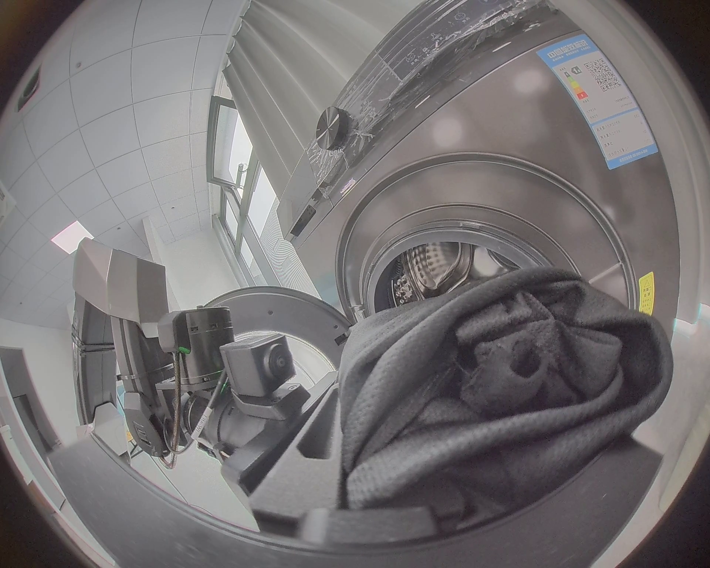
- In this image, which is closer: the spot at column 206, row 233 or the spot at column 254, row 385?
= spot at column 254, row 385
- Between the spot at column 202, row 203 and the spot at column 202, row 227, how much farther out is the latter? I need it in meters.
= 0.54
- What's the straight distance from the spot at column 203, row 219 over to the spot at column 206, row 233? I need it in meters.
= 0.32
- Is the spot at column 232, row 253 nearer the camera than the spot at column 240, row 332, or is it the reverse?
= spot at column 240, row 332
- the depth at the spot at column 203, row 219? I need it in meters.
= 2.91
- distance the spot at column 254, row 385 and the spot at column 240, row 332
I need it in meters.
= 0.33
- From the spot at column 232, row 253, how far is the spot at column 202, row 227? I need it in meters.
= 0.82
